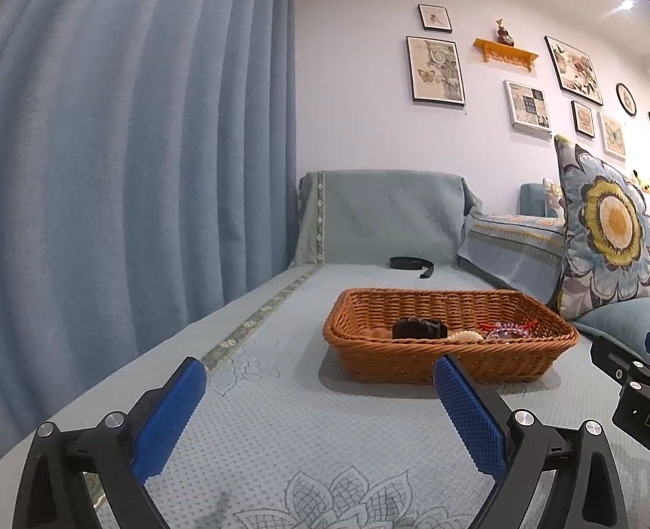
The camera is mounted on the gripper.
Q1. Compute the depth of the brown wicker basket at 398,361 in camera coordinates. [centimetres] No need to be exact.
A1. 26 centimetres

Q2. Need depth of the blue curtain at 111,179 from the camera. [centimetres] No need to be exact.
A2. 39 centimetres

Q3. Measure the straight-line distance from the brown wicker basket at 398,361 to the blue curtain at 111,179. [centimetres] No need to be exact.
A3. 53 centimetres

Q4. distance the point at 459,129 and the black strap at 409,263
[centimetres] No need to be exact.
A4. 85 centimetres

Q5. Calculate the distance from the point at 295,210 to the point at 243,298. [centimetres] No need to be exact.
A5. 80 centimetres

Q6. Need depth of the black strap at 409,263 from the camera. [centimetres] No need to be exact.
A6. 113 centimetres

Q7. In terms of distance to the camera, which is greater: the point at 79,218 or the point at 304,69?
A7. The point at 304,69

